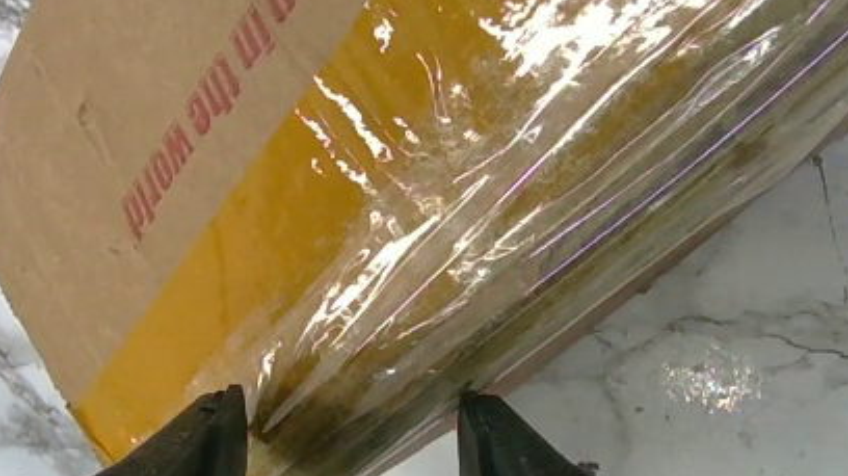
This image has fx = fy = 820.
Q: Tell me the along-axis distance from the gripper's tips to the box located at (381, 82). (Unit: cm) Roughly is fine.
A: Still 2 cm.
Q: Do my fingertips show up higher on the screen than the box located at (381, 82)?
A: No.
